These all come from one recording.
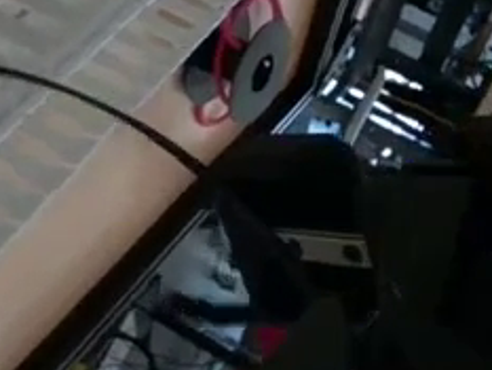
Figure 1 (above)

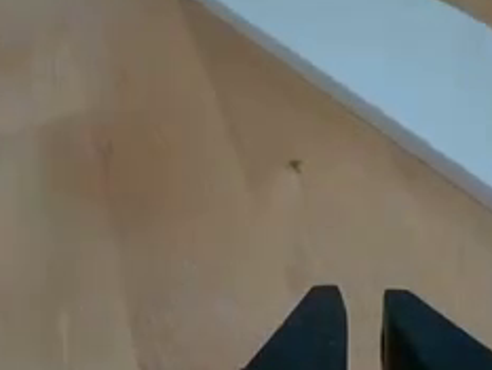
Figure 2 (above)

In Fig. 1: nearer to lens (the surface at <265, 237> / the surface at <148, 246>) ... The surface at <265, 237>.
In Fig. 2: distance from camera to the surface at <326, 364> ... 7.7 cm.
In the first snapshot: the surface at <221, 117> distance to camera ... 51.4 cm.
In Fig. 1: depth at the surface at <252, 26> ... 43.2 cm.
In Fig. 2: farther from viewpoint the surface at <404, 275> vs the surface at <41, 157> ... The surface at <41, 157>.
